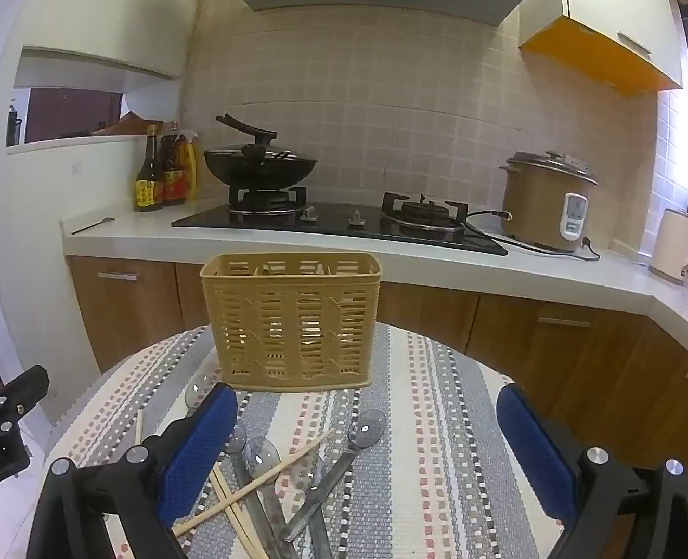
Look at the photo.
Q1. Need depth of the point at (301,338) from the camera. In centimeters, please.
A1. 33.3

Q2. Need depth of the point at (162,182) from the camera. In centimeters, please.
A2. 88.1

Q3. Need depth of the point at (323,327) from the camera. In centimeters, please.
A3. 33.0

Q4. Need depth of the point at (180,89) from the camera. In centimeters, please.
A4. 96.8

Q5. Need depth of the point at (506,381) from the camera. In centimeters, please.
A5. 36.8

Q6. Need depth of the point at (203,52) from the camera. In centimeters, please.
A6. 92.9

